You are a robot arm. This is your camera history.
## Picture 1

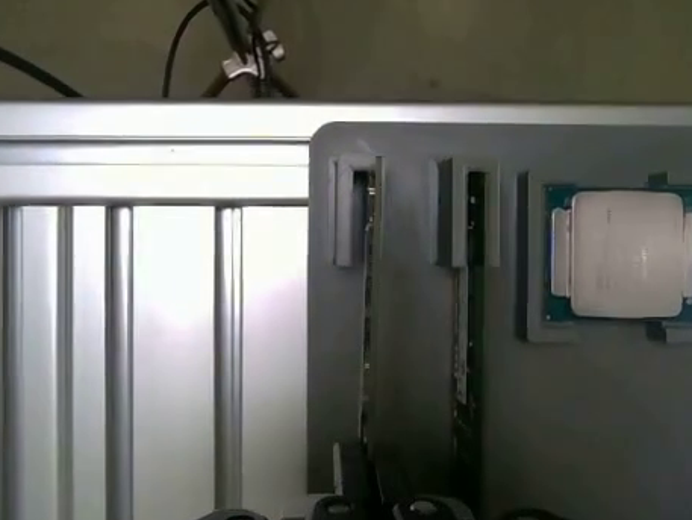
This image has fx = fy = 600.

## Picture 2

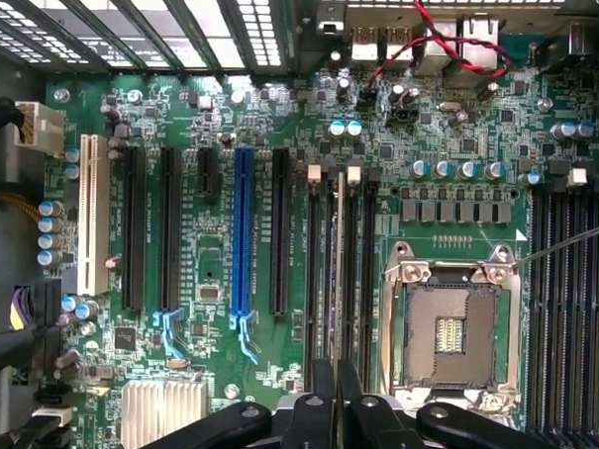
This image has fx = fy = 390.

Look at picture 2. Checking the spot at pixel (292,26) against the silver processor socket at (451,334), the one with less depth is the spot at pixel (292,26).
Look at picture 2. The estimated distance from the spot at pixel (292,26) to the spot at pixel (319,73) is 0.049 m.
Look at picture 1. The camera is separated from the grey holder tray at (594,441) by 0.215 m.
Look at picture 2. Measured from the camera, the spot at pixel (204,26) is 0.170 m away.
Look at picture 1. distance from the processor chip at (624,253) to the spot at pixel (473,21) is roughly 1.000 m
